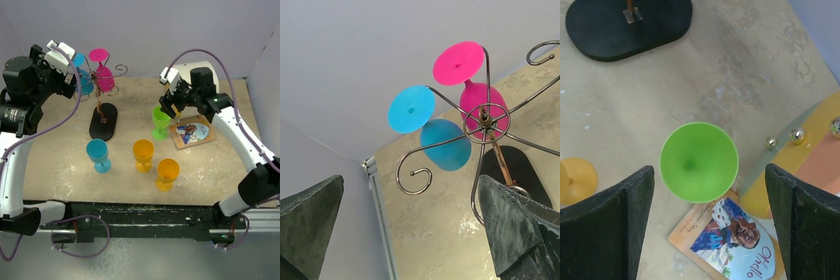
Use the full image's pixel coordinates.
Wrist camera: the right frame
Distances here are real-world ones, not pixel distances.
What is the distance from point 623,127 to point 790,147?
269 mm

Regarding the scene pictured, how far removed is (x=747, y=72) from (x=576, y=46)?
0.302 meters

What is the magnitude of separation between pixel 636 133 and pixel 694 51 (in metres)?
0.187

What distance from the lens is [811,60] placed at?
1.540ft

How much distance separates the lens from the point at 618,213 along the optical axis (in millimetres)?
94

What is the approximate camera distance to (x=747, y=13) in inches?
18.17

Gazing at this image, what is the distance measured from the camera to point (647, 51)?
1.372 ft

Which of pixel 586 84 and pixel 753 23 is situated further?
pixel 753 23

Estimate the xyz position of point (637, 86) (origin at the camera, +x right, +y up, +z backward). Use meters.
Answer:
(-0.109, 0.095, -0.407)

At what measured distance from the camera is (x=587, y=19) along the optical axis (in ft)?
1.281

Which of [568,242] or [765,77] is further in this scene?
[765,77]

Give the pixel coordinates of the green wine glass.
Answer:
(699, 162)

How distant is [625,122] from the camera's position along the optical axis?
39.5cm

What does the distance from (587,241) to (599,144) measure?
34.0 cm

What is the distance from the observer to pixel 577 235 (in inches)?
2.58

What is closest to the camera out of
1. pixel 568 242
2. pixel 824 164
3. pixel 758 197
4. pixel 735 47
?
pixel 568 242

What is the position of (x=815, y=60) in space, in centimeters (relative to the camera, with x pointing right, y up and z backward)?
(24.2, 16.6, -47.1)

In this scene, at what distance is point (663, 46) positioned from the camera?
424mm
